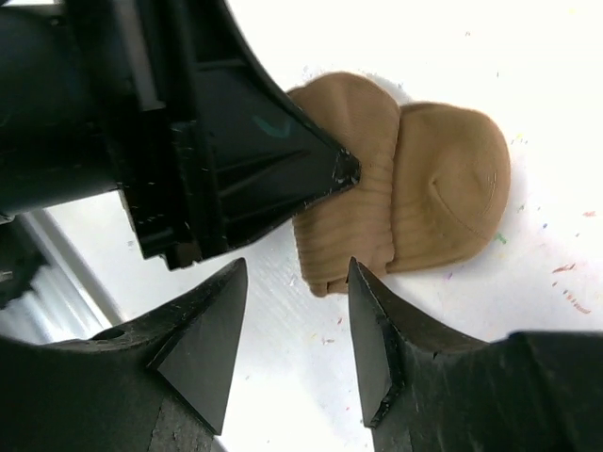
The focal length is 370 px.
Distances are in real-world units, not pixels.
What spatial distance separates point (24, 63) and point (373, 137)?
0.128 metres

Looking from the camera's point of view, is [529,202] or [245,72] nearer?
[245,72]

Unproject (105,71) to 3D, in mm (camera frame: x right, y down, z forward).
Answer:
(-49, -37, 89)

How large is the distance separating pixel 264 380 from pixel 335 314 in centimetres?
6.7

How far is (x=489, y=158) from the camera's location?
0.542ft

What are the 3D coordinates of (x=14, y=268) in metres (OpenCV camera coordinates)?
(-0.245, 0.037, 0.304)

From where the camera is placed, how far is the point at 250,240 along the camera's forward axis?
0.136 metres

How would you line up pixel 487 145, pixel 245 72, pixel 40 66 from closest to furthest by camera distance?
1. pixel 40 66
2. pixel 245 72
3. pixel 487 145

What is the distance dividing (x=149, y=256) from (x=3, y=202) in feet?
0.131

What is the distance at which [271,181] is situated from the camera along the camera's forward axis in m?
0.139

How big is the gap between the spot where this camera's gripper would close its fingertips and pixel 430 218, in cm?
7.5

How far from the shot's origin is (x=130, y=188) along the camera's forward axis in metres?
0.103

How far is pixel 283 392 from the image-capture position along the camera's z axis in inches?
8.94

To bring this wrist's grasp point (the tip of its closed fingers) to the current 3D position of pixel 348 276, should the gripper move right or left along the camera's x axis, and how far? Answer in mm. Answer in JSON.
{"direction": "right", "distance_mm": 23}

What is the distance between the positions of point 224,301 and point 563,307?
0.157m

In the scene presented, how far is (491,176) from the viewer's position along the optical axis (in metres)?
0.165

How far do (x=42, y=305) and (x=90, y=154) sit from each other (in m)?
0.278

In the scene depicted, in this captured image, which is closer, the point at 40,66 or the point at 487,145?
the point at 40,66

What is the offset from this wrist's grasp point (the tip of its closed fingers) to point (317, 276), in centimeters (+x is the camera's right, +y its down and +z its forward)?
(1.0, 0.7, 3.5)

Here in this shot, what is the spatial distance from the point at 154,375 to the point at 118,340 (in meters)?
0.012

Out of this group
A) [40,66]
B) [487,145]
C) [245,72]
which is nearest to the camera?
[40,66]

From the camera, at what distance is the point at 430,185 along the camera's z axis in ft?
0.584

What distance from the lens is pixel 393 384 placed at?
6.8 cm

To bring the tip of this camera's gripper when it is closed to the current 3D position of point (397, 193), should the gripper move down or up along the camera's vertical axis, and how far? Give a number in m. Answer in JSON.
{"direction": "up", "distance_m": 0.034}

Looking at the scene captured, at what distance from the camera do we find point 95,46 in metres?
0.086

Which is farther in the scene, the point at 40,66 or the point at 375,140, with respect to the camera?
the point at 375,140

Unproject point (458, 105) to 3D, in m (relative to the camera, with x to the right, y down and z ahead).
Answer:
(0.075, -0.060, 0.186)
